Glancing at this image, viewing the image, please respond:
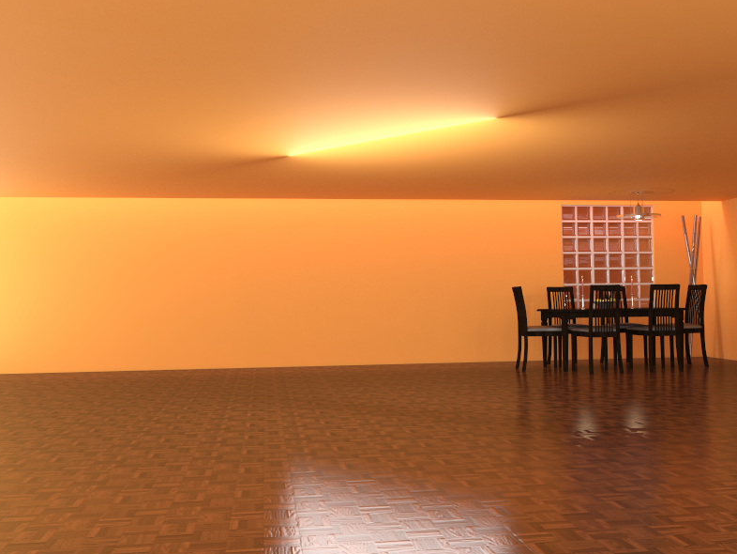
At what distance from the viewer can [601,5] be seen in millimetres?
2864

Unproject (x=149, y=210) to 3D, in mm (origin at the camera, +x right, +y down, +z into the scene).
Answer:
(-2253, -682, 8614)

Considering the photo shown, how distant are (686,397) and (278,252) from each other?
4.55 meters

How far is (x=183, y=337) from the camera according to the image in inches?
339

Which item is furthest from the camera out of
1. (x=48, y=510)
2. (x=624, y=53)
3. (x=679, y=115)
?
(x=679, y=115)

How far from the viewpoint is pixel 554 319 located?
857 centimetres

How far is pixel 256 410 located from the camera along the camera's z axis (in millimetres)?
5324

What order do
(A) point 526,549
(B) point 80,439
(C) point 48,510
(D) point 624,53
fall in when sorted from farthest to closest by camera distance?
1. (B) point 80,439
2. (D) point 624,53
3. (C) point 48,510
4. (A) point 526,549

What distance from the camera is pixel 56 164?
243 inches

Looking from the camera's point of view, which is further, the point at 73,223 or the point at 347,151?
the point at 73,223

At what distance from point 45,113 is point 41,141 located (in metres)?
0.85

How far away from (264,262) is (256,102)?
4566mm

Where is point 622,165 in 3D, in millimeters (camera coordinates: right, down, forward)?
(1985, -870, 6438)

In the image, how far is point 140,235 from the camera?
28.2 feet

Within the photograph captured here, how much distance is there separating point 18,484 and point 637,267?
7479mm

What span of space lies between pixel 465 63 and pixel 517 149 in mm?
2205

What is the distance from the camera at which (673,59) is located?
11.6ft

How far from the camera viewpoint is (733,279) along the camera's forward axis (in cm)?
875

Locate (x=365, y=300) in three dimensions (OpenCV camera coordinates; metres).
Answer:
(-0.03, 0.25, 8.87)

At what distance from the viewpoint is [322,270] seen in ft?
28.9

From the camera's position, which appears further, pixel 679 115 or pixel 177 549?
pixel 679 115

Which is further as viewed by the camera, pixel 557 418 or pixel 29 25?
pixel 557 418

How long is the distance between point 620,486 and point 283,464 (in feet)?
4.57
